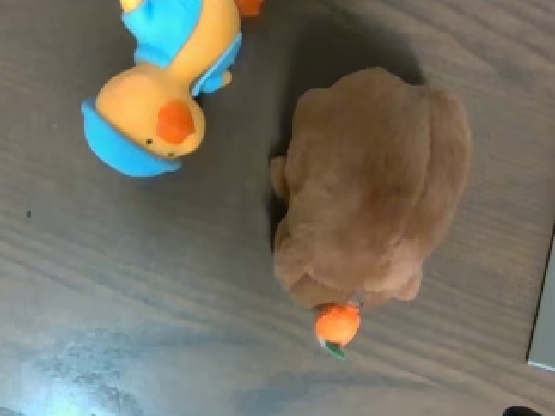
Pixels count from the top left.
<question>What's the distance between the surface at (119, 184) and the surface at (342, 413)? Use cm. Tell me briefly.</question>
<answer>approx 17.3 cm</answer>
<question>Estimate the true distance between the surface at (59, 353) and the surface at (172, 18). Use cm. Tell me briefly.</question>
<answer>~17.5 cm</answer>
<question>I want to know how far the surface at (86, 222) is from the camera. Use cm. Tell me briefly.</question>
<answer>About 28.4 cm from the camera.</answer>
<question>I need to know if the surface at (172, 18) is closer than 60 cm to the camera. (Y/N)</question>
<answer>Y</answer>
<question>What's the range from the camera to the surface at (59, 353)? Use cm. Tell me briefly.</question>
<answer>Around 27.5 cm.</answer>
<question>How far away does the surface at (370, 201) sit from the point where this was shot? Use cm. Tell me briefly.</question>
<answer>23.0 cm.</answer>
